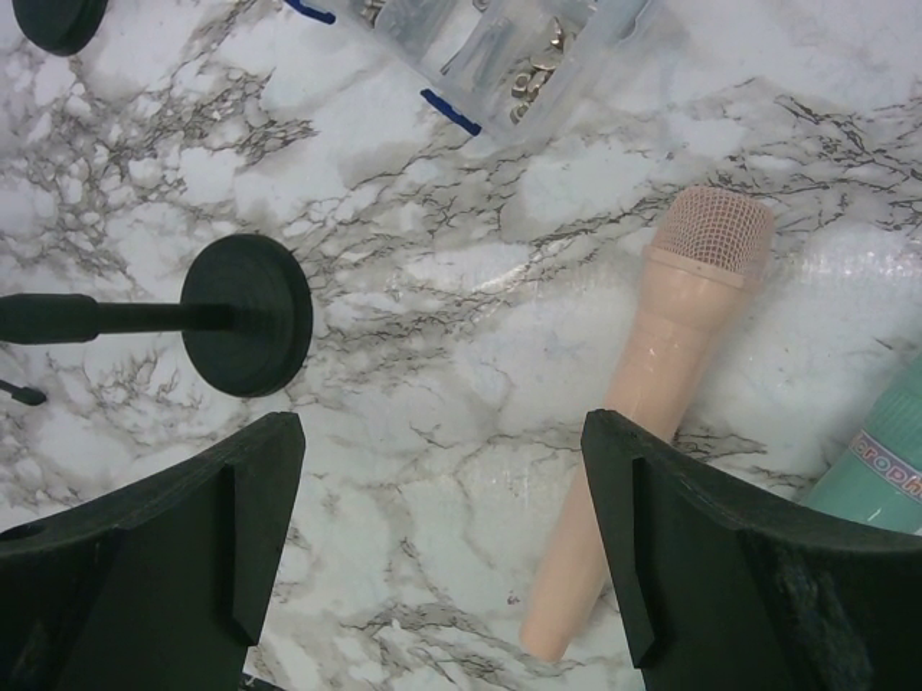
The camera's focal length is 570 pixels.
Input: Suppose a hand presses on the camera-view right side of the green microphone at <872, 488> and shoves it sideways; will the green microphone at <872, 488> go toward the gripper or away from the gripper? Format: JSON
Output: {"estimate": "toward the gripper"}
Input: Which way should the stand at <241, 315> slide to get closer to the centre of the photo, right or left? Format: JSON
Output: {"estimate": "right"}
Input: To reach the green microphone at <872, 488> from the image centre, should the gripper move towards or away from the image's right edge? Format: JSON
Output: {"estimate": "towards"}
